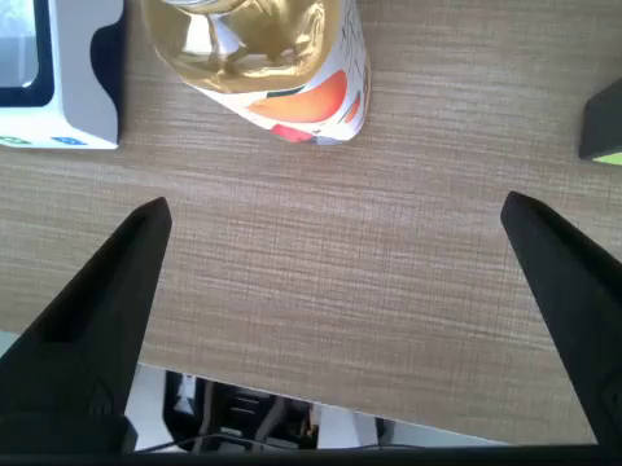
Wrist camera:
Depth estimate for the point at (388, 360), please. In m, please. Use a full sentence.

The point at (388, 360) appears at a camera distance of 0.247 m.

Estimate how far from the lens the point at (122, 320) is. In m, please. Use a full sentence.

The point at (122, 320) sits 0.090 m from the camera.

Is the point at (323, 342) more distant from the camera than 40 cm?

no

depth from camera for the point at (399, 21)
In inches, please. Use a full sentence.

The point at (399, 21) is at a depth of 9.6 in.

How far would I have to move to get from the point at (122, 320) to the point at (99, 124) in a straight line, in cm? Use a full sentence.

The real-world distance between the point at (122, 320) and the point at (99, 124) is approximately 21.5 cm.

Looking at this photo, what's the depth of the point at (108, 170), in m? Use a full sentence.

From where the picture was taken, the point at (108, 170) is about 0.282 m away.

